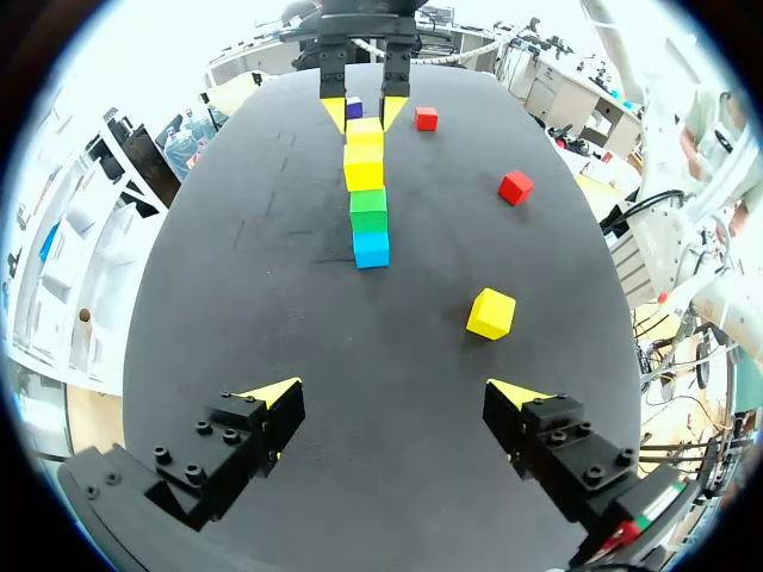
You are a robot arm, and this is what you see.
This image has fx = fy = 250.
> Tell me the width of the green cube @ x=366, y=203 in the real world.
Approx. 2.9 cm
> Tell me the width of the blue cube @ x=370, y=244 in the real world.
Approx. 3.0 cm
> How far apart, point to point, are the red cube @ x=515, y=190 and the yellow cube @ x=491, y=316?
Approx. 17.0 cm
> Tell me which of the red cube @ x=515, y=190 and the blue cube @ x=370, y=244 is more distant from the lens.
The red cube
